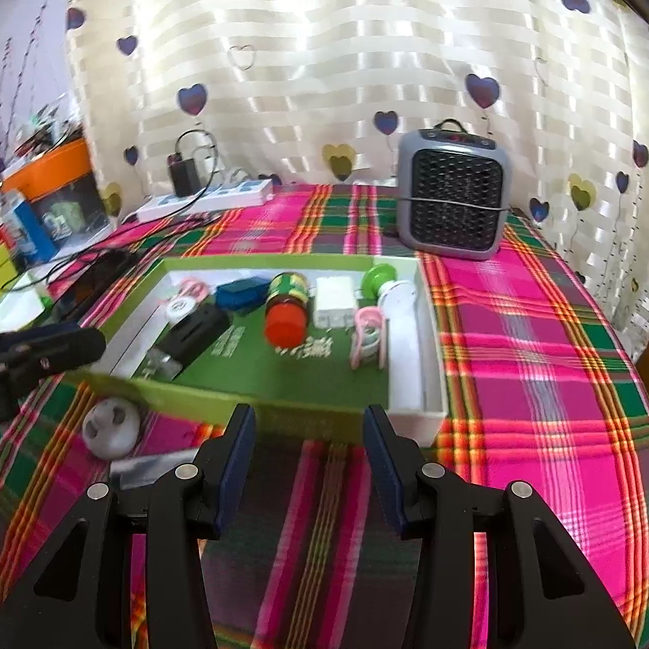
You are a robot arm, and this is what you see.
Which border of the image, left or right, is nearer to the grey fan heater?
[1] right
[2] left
[1]
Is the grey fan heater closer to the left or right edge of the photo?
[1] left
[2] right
[2]
